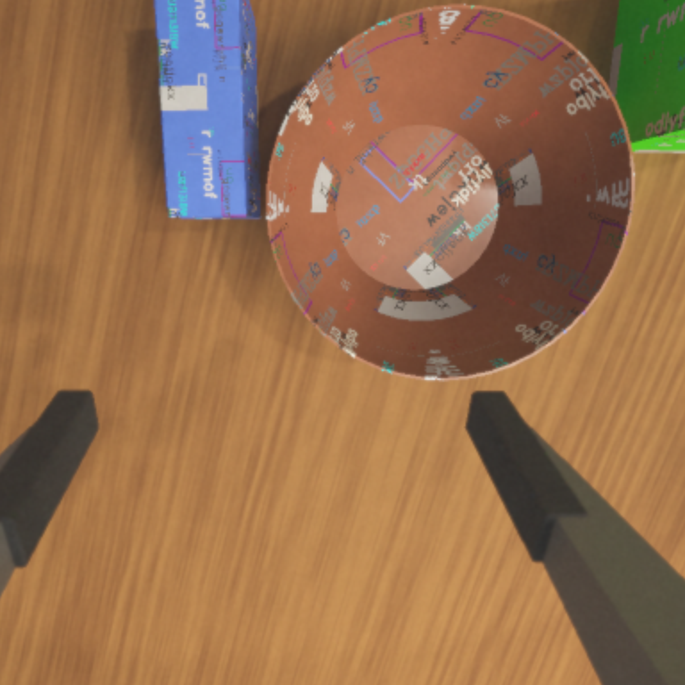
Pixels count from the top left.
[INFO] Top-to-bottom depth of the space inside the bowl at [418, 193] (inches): 2.8 inches
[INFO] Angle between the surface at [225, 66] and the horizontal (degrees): 0°
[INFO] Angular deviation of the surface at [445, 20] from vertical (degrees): 15°
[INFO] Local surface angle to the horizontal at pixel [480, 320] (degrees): 64°
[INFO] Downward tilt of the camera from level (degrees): 77°
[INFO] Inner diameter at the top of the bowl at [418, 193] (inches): 6.1 inches
